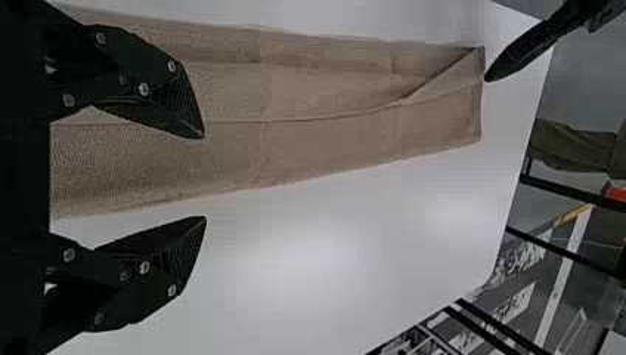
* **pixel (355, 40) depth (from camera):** 36 cm
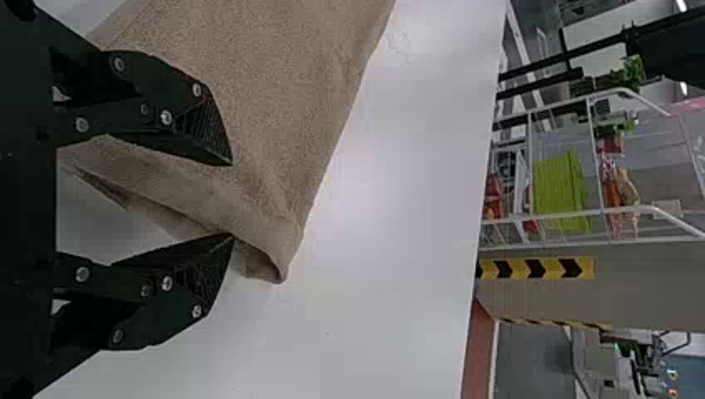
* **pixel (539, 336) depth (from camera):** 409 cm
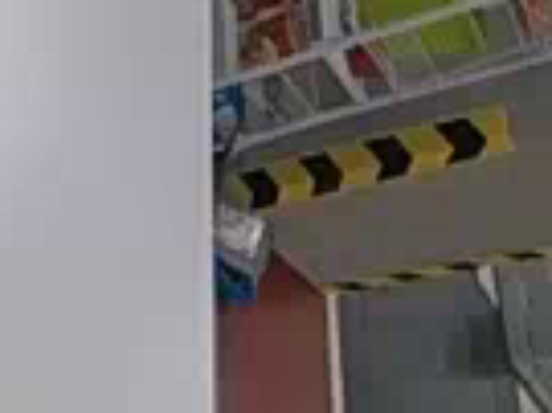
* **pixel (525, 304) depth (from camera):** 705 cm
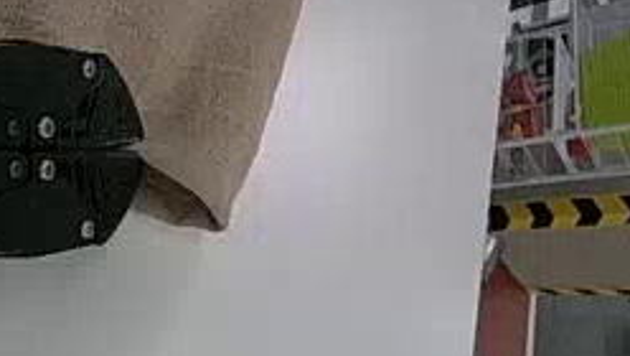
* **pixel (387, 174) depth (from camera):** 43 cm
